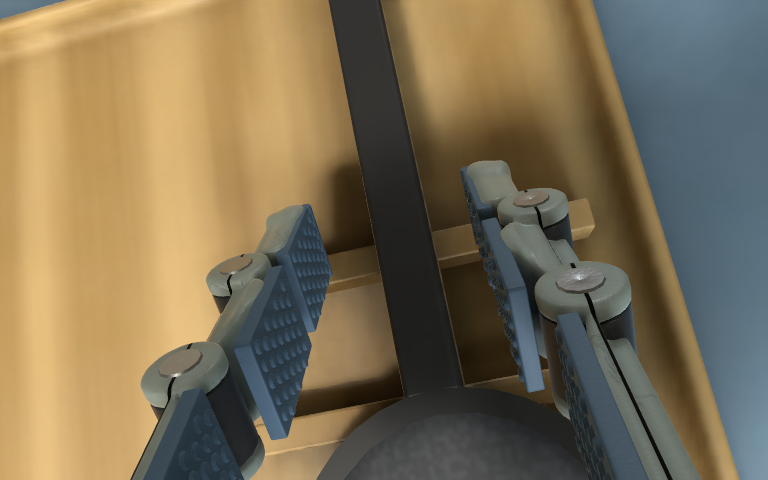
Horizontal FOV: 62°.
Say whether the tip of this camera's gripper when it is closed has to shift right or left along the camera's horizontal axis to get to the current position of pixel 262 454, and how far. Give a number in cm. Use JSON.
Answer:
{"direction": "left", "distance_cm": 2.7}

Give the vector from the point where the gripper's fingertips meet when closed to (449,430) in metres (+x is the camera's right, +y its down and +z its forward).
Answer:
(0.017, 0.053, 0.017)

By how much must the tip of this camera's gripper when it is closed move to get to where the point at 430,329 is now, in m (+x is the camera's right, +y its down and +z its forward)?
(0.011, 0.023, 0.019)

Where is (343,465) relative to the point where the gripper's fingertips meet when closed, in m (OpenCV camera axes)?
(-0.014, 0.062, 0.015)

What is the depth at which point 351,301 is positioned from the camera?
8.83 inches

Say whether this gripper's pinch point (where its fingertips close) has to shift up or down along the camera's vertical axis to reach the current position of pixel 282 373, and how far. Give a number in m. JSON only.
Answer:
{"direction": "down", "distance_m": 0.024}

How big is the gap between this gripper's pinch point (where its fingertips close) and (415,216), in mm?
31

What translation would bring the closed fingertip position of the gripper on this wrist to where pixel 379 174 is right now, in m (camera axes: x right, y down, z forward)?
(-0.004, -0.024, 0.033)

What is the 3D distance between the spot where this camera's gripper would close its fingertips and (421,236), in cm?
2.8

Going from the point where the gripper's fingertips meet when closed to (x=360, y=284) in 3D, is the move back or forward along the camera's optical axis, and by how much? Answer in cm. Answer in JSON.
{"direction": "forward", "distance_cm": 5.0}

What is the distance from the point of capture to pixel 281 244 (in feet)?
0.530

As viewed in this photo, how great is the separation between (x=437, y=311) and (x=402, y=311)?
1.1 cm

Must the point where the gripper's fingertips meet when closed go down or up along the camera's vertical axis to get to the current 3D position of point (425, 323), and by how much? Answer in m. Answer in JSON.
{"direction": "down", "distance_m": 0.021}

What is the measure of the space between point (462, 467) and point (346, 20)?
0.149m

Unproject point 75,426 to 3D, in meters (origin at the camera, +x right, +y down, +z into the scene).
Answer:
(-0.112, 0.068, 0.231)

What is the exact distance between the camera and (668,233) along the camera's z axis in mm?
217

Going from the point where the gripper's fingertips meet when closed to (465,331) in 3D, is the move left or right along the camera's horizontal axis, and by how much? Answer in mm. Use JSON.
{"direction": "right", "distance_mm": 25}

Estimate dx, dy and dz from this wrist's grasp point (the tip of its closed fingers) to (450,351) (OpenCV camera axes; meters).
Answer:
(0.017, 0.029, 0.017)

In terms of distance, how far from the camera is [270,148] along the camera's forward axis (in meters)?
0.243
